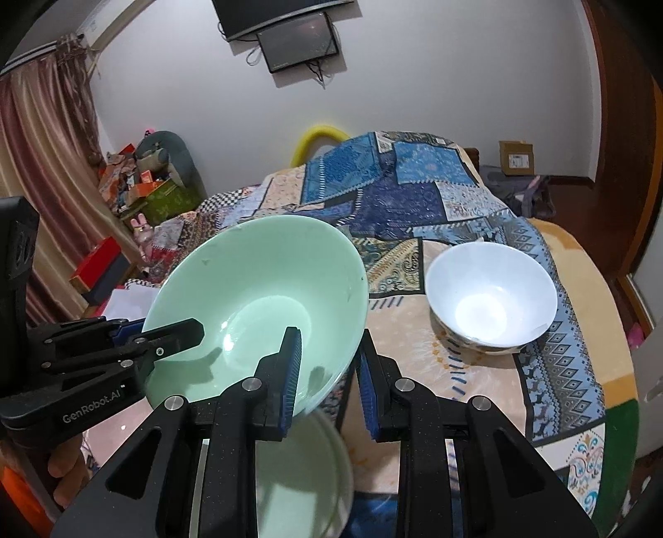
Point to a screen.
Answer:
[298,42]

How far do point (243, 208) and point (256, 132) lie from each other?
92.0cm

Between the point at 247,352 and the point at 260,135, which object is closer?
the point at 247,352

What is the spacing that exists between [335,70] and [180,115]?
104.5 centimetres

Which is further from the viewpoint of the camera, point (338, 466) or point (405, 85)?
point (405, 85)

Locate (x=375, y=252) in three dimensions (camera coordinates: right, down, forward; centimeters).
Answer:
(6.6, -3.0, 33.1)

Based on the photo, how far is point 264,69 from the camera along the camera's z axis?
108.1 cm

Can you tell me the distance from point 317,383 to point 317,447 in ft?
0.303

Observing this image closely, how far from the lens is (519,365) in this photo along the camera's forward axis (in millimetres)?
179

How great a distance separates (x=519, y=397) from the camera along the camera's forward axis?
0.154 m

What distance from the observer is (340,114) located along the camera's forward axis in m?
1.257

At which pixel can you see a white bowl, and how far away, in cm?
(490,298), 24.8 cm

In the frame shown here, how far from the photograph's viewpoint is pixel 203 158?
1.498 metres

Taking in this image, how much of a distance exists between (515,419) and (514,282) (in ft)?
0.498

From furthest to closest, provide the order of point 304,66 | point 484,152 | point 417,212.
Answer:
point 484,152 > point 304,66 > point 417,212

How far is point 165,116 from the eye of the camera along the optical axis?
4.156 feet

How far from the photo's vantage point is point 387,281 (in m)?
0.309

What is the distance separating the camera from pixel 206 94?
118.3 centimetres

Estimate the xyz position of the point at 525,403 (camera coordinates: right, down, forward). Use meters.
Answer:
(0.171, 0.110, 0.147)
